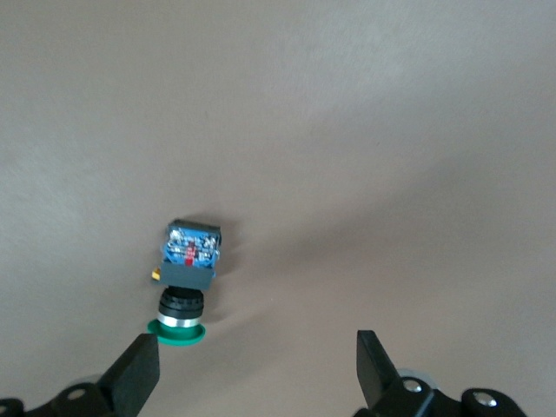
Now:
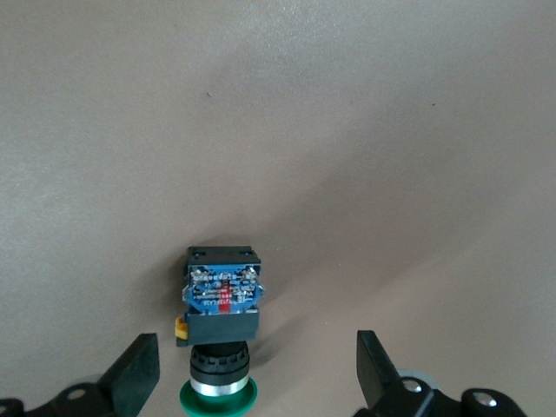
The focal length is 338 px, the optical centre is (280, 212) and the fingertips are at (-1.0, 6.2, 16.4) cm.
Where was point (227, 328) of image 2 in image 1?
[189, 277]
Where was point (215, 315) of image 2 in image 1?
[181, 266]
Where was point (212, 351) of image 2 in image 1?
[176, 293]
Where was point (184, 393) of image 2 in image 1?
[151, 323]
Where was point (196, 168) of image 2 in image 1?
[189, 162]
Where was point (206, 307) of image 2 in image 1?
[175, 259]
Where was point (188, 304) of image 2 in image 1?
[164, 254]
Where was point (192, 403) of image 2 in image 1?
[155, 329]
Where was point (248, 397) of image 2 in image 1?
[198, 333]
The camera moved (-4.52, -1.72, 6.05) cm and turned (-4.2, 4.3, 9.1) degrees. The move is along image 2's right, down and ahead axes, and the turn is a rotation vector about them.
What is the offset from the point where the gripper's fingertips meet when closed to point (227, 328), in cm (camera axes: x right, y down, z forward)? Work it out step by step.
Match in image 1: (189, 277)
Lens distortion: small
Without the rotation = (189, 277) rotated by (4.2, -4.3, -9.1) degrees = (172, 269)
Shift in y = 269 - 328 = -59 px
Pixels from centre = 269 - 212 = 57 px
Depth = (focal length * move down - pixels from centre * move ahead) / shift = (338 * (-1.72) - 57 * 6.05) / (-59) = (-581.36 - 344.85) / (-59) = -926.21 / (-59) = 15.7 cm
Right of the camera = (x - centre x) * depth / focal length = (227 - 280) * 15.7 / 338 = -2.5 cm
Down from the camera = (y - centre y) * depth / focal length = (328 - 212) * 15.7 / 338 = 5.4 cm
From the fingertips = (right, down, depth) - fingertips = (-2.5, 5.4, 15.7) - (-1.0, 6.2, 16.4) = (-1.5, -0.8, -0.7) cm
Between the fingers? yes
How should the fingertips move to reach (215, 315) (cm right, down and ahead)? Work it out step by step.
Match in image 1: (181, 266)
Lens distortion: small
Without the rotation = (181, 266) rotated by (4.2, -4.3, -9.1) degrees = (162, 259)
Shift in y = 259 - 315 = -56 px
Pixels from centre = 259 - 212 = 47 px
Depth = (focal length * move down - pixels from centre * move ahead) / shift = (338 * (-1.72) - 47 * 6.05) / (-56) = (-581.36 - 284.35) / (-56) = -865.71 / (-56) = 15.5 cm
Right of the camera = (x - centre x) * depth / focal length = (215 - 280) * 15.5 / 338 = -3.0 cm
Down from the camera = (y - centre y) * depth / focal length = (315 - 212) * 15.5 / 338 = 4.7 cm
From the fingertips = (right, down, depth) - fingertips = (-3.0, 4.7, 15.5) - (-1.0, 6.2, 16.4) = (-2.0, -1.5, -0.9) cm
Between the fingers? maybe
